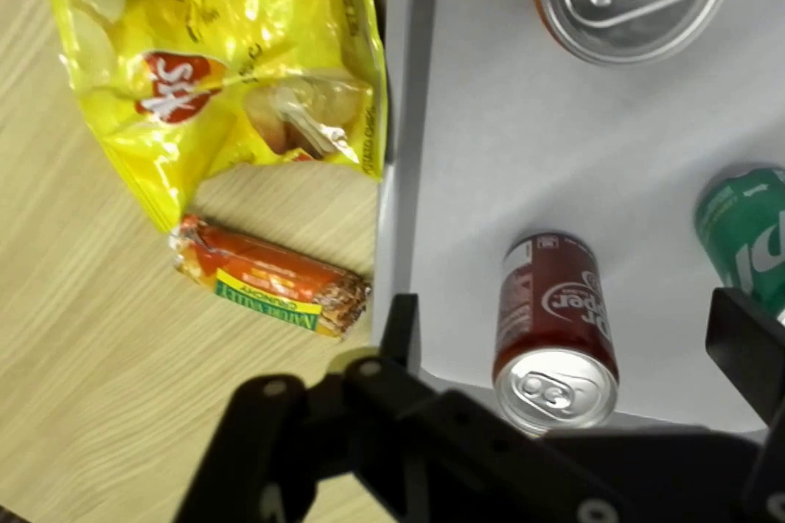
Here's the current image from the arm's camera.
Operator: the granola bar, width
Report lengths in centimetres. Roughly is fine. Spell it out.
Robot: four centimetres
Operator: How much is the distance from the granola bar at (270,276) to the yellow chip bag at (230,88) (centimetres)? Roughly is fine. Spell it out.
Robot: twelve centimetres
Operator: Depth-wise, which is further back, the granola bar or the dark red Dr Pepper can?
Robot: the granola bar
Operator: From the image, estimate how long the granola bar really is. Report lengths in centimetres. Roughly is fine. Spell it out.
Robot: twelve centimetres
